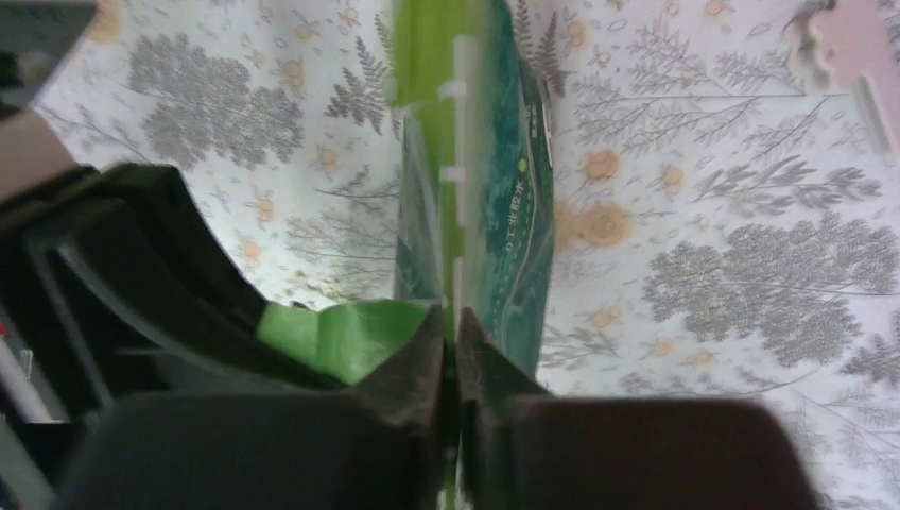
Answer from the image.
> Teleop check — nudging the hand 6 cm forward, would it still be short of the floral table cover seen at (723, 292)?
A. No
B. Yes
B. Yes
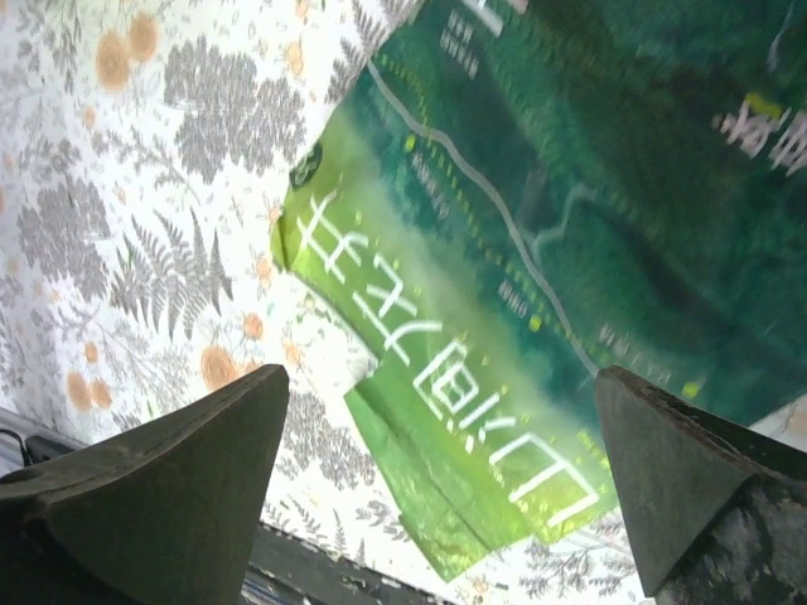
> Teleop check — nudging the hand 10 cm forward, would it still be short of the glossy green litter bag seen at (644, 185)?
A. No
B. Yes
A. No
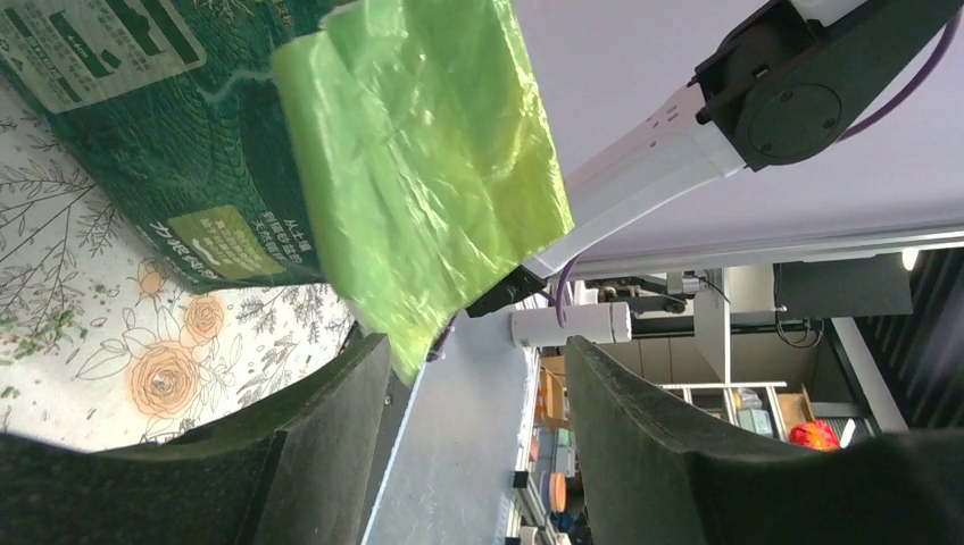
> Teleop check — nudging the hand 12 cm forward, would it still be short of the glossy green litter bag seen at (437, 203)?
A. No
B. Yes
A. No
